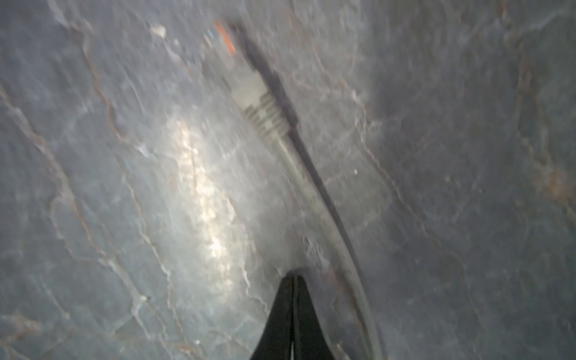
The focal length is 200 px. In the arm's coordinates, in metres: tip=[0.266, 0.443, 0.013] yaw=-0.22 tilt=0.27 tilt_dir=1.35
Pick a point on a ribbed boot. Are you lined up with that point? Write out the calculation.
Ribbed boot: at (268, 115)
Where the gripper would land: (288, 284)
Error right in the image ≈ -0.007 m
Error up in the image ≈ 0.073 m
Image right, in the arm's axes = (cos(yaw), sin(yaw)) = (cos(-0.22), sin(-0.22)) = (0.976, -0.218)
Image up, in the arm's axes = (-sin(yaw), cos(yaw)) = (0.218, 0.976)
Move = error right × image right + error up × image up = -0.007 × (0.976, -0.218) + 0.073 × (0.218, 0.976) = (0.009, 0.073) m
Goal = tip + move = (0.266, 0.443) + (0.009, 0.073) = (0.275, 0.516) m
Distance to move = √(0.009² + 0.073²) = 0.074 m
Lined up (within 0.02 m)? 0.074 ≥ 0.02, so no
